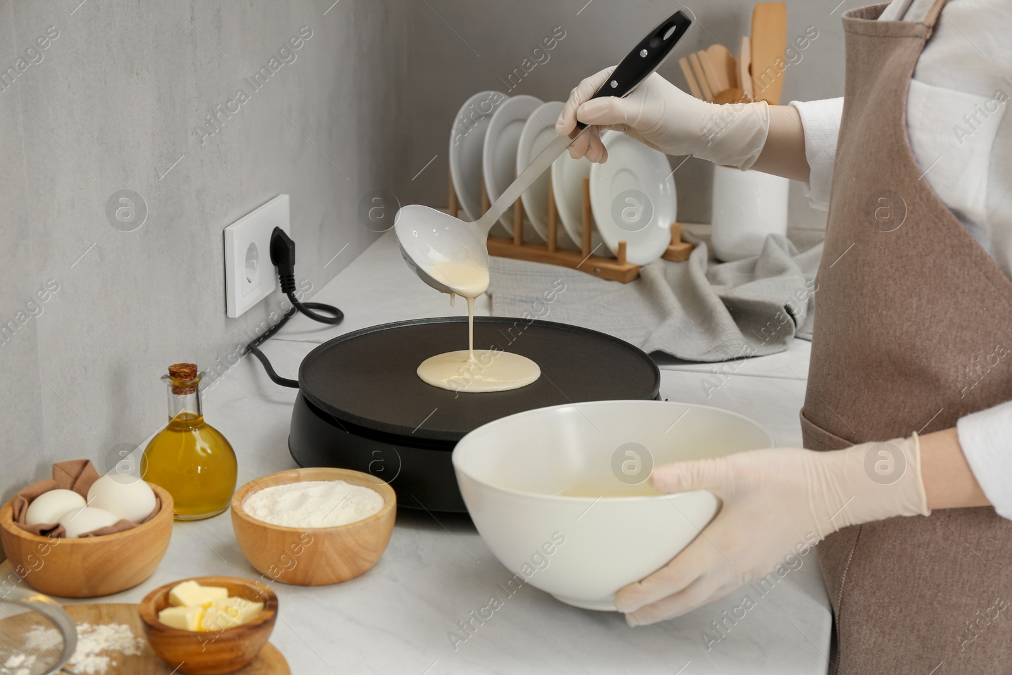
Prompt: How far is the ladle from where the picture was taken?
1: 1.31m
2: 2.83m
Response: 1

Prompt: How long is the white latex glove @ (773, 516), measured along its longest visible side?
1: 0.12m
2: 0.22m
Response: 2

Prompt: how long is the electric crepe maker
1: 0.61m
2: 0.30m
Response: 2

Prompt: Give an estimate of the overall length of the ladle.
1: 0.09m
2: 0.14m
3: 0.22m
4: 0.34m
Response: 4

